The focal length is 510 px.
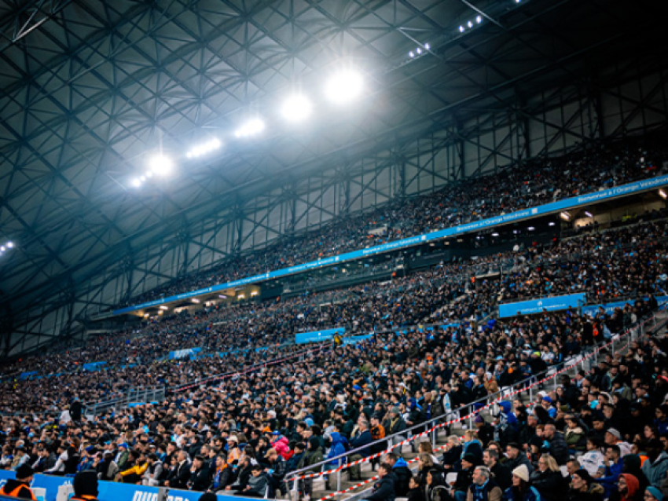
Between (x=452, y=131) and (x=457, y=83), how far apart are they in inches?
201

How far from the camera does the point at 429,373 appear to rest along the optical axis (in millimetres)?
14398

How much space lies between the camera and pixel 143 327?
47281 mm

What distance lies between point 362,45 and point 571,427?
951 inches

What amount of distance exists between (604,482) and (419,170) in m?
34.6

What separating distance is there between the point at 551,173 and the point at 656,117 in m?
6.46

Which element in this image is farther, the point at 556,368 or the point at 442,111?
the point at 442,111

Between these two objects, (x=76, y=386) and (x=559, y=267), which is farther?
(x=76, y=386)

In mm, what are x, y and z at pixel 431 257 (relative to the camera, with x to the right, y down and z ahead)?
(6506, 496, 33719)

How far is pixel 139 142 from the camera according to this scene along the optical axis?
1412 inches

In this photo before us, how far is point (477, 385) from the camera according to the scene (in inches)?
442

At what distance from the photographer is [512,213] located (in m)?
29.7

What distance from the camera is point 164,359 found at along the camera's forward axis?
35.6 m

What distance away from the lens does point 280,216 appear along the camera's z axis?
46688mm

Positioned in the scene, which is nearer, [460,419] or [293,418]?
[460,419]

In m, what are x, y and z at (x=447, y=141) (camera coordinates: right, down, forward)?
(8.52, -8.17, 38.06)

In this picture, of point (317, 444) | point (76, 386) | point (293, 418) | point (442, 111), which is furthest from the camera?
point (442, 111)

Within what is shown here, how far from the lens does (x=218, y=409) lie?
47.8 feet

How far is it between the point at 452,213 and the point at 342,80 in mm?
12012

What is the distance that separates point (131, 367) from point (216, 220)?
20292 millimetres

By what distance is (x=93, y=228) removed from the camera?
47.2m

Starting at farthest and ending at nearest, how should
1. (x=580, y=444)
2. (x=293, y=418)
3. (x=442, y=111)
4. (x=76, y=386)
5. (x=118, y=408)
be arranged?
(x=442, y=111) > (x=76, y=386) > (x=118, y=408) > (x=293, y=418) > (x=580, y=444)

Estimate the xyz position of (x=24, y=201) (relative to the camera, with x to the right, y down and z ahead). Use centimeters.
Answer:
(-2335, -371, 3828)
